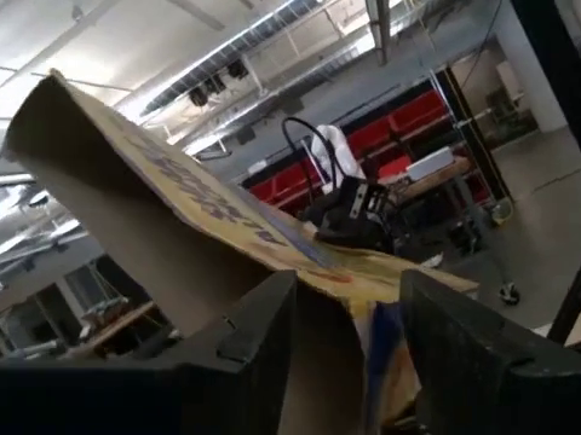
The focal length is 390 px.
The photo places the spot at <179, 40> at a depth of 4.06 metres.
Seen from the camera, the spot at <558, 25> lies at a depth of 0.49 metres.
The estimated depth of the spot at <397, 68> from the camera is 4.97 metres.
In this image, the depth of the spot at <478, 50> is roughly 4.83 metres.
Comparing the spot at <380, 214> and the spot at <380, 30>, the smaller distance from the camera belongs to the spot at <380, 214>.
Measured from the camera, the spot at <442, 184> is 2.74 metres away.
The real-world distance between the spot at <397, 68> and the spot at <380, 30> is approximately 0.85 metres.
